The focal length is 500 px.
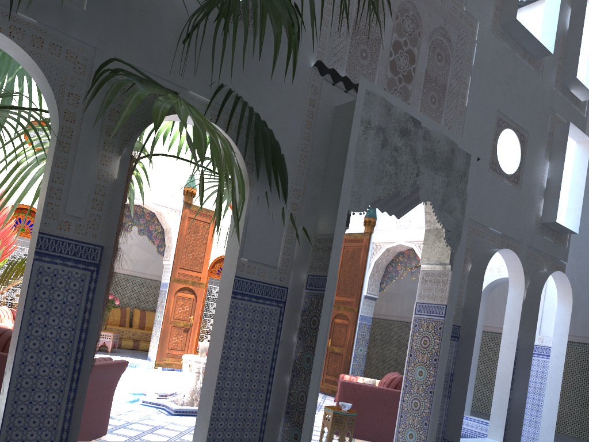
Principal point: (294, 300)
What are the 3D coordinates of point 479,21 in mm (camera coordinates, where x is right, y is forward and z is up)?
(1497, 4078, 2262)

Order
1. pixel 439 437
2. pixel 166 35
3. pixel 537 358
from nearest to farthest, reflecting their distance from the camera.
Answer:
pixel 166 35, pixel 439 437, pixel 537 358

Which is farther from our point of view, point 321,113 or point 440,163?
point 440,163

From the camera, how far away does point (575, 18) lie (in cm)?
494

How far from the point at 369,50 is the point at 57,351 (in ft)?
8.87

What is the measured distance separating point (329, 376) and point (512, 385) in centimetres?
329

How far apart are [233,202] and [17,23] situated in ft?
3.84

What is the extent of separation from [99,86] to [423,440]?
2950 millimetres

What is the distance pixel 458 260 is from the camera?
11.9ft

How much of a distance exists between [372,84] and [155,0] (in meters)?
1.29

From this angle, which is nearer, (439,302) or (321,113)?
(321,113)

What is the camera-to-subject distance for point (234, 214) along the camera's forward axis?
223cm

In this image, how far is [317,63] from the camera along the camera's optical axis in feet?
10.1

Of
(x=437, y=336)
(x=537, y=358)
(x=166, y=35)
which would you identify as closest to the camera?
(x=166, y=35)

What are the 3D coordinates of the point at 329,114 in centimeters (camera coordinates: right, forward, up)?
(23, 321, 119)

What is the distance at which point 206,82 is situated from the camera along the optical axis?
266cm

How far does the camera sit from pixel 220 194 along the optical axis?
2.15 meters

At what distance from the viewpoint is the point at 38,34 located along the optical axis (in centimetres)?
218

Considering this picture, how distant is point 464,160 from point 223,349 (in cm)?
220

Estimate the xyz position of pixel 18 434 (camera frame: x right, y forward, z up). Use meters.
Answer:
(-1.22, 2.23, -0.59)

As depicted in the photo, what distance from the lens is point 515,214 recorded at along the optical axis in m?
4.58

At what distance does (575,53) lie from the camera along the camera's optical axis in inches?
192

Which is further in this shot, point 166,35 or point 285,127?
point 285,127
